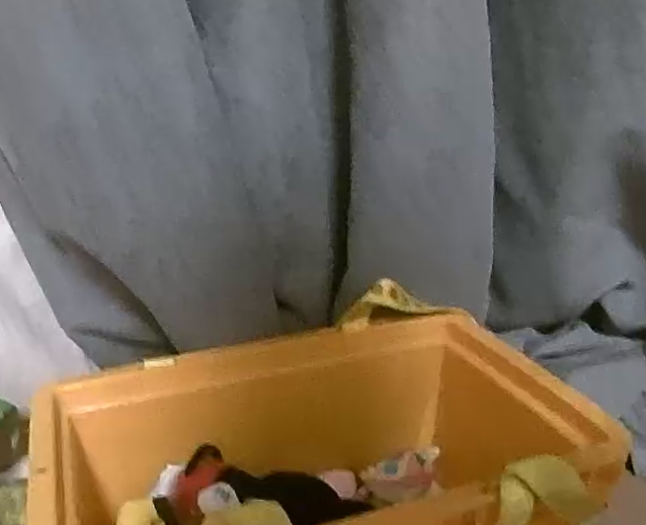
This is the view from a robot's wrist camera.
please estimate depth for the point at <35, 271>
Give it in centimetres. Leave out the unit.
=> 40.6
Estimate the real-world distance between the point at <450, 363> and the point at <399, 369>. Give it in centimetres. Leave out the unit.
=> 3.7
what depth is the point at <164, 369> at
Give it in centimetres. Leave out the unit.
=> 35.8
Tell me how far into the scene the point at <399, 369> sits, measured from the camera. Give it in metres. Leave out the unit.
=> 0.416
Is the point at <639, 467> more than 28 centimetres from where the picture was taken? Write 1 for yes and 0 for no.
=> 1
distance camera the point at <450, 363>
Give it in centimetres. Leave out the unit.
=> 41.5
